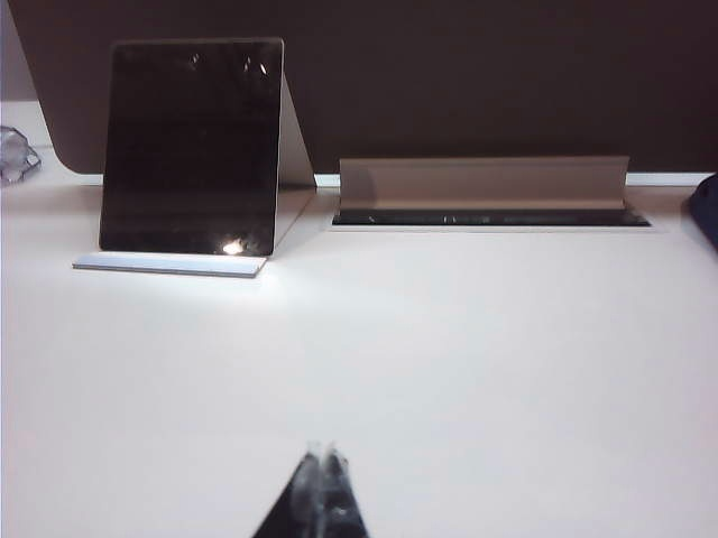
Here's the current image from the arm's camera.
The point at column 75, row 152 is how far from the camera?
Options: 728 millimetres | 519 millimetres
728 millimetres
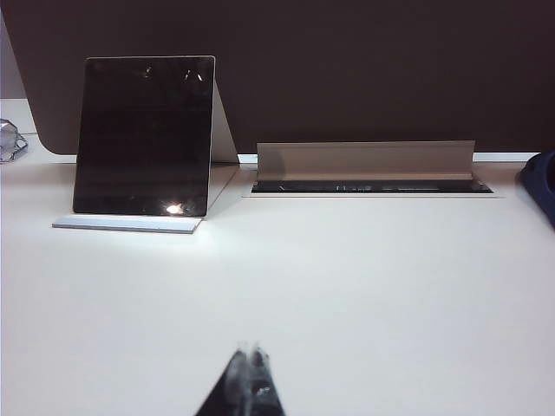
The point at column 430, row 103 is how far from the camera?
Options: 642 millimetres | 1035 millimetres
642 millimetres
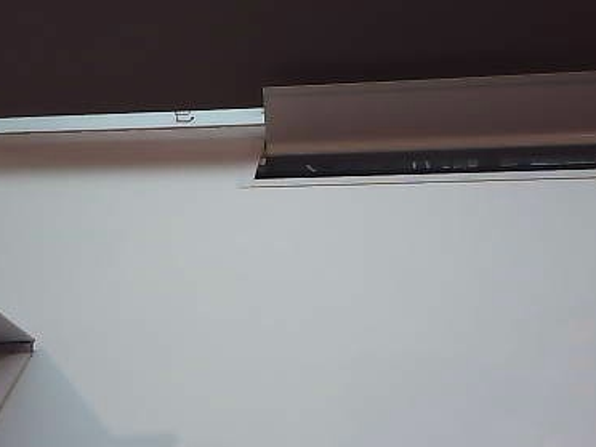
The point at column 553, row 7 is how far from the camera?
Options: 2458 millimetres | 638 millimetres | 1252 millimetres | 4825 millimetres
638 millimetres
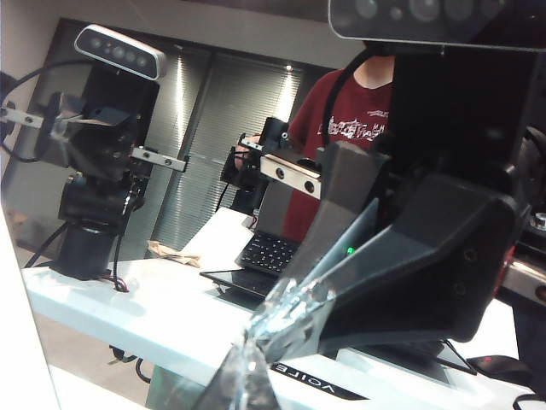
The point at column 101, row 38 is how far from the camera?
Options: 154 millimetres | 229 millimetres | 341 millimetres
341 millimetres
